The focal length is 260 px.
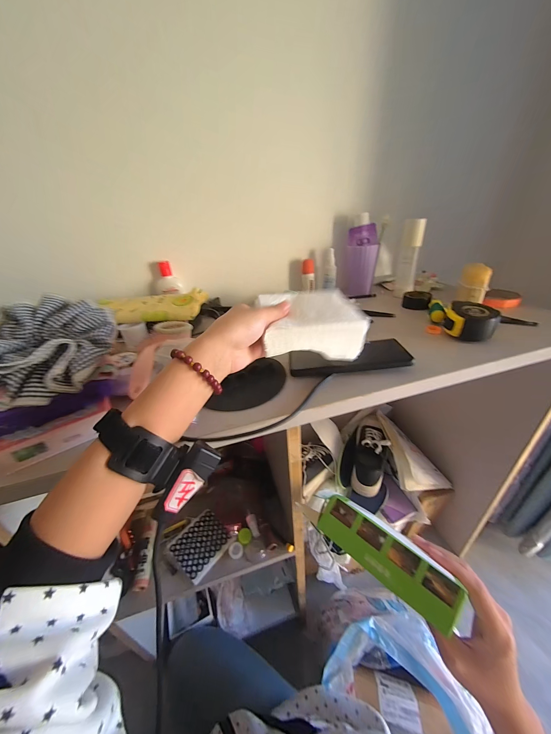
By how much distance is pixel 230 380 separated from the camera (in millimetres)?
335

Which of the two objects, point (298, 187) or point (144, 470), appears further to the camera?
point (298, 187)

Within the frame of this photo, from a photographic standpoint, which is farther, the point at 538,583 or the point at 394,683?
the point at 538,583

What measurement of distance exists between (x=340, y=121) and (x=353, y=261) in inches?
10.68

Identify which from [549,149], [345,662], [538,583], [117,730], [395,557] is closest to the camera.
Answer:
[117,730]

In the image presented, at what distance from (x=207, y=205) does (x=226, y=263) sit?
129mm

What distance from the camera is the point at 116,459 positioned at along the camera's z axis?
194 millimetres

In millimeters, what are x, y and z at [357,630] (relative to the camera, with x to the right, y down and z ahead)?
(155, 498, 486)

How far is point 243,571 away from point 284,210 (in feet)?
2.508

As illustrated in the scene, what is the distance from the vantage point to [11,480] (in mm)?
251

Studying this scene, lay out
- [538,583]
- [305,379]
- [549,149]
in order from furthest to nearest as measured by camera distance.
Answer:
[538,583] → [549,149] → [305,379]

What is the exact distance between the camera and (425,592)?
22.7cm

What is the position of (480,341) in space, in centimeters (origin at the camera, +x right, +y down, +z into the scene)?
(32.4, -4.1, 40.8)

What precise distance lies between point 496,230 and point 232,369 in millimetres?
829

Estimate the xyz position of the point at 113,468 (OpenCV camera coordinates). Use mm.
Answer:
(-121, 76, 192)

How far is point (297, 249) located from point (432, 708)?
3.176 feet

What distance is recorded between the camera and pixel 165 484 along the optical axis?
0.225 m

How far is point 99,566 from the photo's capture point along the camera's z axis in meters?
0.198

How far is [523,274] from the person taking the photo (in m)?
0.628

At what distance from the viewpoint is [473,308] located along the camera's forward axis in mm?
408

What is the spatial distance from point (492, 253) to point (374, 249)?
1.212ft

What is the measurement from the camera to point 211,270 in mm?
651
